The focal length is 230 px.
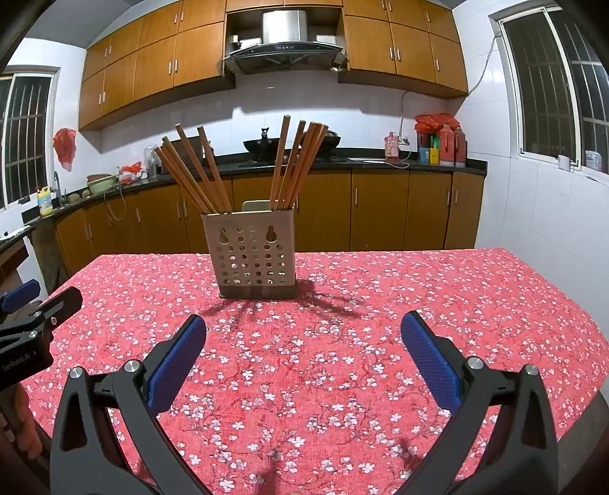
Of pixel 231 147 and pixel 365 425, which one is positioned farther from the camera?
pixel 231 147

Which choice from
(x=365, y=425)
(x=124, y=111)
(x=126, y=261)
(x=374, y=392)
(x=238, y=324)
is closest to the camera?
(x=365, y=425)

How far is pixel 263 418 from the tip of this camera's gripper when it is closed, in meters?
0.136

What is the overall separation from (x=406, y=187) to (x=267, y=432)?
156.7 cm

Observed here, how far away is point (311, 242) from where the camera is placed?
1563mm

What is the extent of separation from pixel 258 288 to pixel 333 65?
6.361 ft

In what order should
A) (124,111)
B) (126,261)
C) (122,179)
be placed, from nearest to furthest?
1. (126,261)
2. (124,111)
3. (122,179)

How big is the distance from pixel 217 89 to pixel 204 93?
140 millimetres

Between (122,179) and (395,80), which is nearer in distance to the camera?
(395,80)

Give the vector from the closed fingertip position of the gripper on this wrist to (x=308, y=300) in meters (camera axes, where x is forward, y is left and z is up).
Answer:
(0.223, -0.006, -0.045)

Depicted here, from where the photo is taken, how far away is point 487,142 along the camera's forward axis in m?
1.297

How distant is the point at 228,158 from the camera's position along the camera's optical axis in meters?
1.816

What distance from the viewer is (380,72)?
1298 millimetres

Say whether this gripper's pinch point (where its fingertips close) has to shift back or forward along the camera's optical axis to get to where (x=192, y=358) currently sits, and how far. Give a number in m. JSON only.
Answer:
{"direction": "back", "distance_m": 0.039}

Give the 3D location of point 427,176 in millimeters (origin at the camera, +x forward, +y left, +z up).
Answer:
(1405, -848, 487)

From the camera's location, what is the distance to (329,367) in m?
0.234

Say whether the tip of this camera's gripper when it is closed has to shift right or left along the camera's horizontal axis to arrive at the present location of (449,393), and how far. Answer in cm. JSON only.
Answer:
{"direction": "right", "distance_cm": 4.9}

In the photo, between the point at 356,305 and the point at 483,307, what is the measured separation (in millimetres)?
221

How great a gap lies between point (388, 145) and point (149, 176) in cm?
213.1

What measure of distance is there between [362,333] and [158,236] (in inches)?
65.24

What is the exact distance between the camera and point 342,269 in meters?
0.440

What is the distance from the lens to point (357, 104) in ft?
5.576

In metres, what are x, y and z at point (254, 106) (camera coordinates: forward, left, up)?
(1.677, 0.416, 1.170)

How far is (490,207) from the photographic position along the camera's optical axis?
139.8 cm

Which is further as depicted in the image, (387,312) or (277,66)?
(277,66)

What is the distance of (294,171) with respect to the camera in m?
0.267

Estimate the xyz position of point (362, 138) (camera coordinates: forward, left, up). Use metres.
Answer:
(1.811, -0.498, 0.929)
